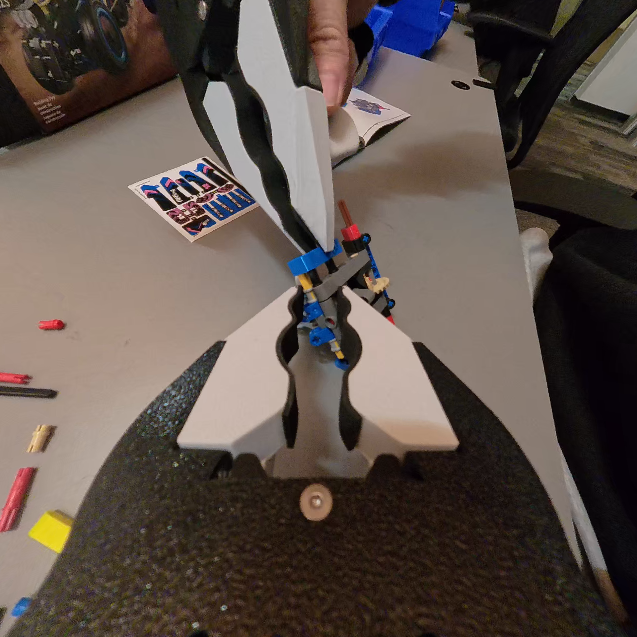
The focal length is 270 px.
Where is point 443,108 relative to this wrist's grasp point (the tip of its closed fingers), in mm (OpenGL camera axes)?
(193, 309, -260)

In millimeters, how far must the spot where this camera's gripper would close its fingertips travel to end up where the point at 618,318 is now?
228

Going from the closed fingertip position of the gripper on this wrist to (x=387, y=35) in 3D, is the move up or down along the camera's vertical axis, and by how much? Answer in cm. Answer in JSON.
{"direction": "up", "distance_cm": 57.9}

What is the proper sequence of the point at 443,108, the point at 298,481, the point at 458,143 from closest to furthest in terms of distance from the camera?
the point at 298,481 → the point at 458,143 → the point at 443,108

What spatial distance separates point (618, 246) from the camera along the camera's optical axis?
9.89 inches

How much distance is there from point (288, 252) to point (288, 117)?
114 mm

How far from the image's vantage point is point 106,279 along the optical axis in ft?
0.597

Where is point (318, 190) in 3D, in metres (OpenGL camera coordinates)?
(0.000, 0.057, -0.120)

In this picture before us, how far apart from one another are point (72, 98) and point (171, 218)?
161mm

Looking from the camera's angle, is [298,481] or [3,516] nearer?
[298,481]

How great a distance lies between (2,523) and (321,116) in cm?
21.7

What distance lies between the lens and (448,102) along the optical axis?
43.0cm

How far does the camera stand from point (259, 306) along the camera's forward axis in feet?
0.625

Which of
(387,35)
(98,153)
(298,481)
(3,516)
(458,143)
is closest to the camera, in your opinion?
(298,481)

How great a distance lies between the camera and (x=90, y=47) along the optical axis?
0.240 metres

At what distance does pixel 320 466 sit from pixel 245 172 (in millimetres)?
163

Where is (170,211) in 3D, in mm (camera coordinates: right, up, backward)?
(-123, 89, -222)

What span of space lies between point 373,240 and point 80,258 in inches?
8.88

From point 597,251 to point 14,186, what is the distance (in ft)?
1.687

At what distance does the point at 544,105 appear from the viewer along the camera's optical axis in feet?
2.939

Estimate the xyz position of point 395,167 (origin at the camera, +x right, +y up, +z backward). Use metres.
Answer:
(0.090, 0.175, -0.309)

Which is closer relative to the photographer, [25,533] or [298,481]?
[298,481]

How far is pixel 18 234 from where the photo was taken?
7.38 inches

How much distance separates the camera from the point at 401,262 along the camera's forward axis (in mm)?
235

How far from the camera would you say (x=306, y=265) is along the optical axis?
0.129 m

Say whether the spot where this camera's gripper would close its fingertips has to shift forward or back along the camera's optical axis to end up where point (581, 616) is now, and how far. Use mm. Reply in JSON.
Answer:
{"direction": "back", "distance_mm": 112}

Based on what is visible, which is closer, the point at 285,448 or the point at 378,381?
the point at 378,381
